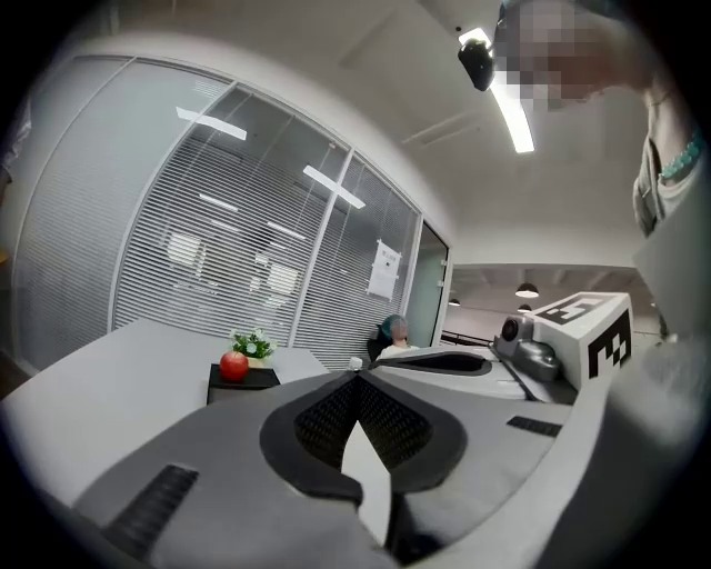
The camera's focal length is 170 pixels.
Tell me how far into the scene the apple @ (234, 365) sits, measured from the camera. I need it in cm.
Roughly 36 centimeters from the viewpoint.
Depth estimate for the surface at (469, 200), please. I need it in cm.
Maybe 247 centimeters.
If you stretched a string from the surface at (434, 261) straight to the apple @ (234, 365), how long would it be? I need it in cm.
About 238 centimeters, straight-line.
